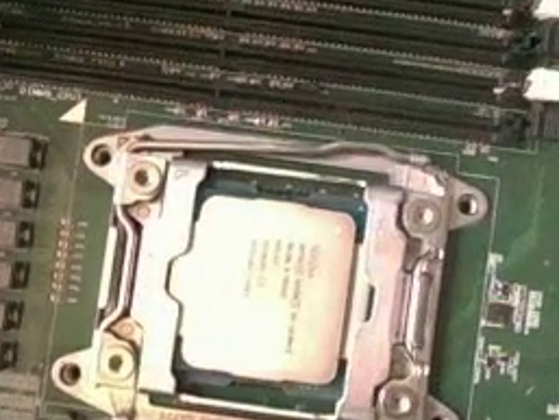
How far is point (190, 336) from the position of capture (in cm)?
21.5

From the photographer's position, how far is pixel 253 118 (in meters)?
0.23

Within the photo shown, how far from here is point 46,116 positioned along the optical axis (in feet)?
0.75

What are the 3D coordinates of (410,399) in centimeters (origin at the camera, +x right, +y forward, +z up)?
(3.3, 21.4, -4.7)

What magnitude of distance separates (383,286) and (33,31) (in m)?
0.11

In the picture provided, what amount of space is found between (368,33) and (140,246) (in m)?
0.08

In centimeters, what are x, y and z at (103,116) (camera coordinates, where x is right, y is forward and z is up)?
(-4.6, 22.7, 2.5)

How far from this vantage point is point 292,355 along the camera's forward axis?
213mm

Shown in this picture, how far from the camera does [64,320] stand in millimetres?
223

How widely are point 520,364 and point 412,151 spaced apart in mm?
62

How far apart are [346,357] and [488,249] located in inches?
1.85

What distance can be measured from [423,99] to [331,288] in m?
0.06

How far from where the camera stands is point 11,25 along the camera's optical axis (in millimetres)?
226

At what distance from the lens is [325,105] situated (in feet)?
0.73

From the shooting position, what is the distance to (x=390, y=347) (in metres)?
0.21

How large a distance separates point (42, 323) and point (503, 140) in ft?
0.42

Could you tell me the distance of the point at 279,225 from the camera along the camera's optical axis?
0.708ft

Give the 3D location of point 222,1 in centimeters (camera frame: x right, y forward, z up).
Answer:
(-1.5, 22.8, 5.5)
